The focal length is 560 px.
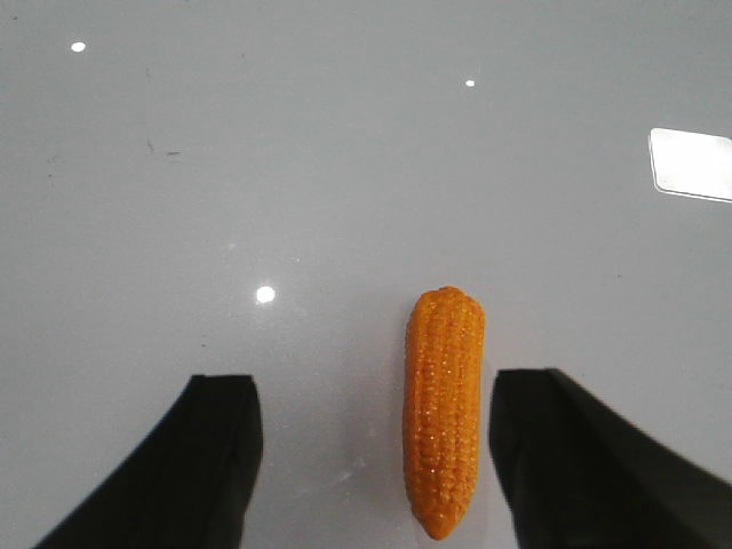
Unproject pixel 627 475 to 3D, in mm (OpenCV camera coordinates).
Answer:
(36, 29, 76)

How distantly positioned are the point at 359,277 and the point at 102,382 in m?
0.17

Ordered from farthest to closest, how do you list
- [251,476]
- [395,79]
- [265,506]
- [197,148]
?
[395,79] > [197,148] > [265,506] > [251,476]

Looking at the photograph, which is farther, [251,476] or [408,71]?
[408,71]

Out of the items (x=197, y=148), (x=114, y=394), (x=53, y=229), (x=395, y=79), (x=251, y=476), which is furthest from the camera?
(x=395, y=79)

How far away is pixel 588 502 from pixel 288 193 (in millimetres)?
369

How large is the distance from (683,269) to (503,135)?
171mm

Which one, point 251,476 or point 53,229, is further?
point 53,229

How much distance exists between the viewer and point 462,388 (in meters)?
0.30

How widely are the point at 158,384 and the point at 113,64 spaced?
1.054 ft

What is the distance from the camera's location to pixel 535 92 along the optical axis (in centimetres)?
50.5

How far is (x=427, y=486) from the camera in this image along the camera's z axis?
28.2 cm

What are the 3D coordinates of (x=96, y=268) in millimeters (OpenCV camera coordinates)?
(-181, 5, 386)

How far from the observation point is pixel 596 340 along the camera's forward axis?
0.36 meters

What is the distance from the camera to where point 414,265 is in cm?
39.5

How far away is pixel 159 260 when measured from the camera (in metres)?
0.39

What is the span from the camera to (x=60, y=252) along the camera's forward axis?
0.39m

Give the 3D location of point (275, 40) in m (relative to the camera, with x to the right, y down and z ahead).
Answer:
(-0.083, -0.210, 0.538)

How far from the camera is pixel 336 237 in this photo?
0.41 m

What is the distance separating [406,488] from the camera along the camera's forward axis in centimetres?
29.3

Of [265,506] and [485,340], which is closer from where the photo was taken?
[265,506]

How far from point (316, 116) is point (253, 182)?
0.292ft

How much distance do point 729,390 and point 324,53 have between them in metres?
0.42
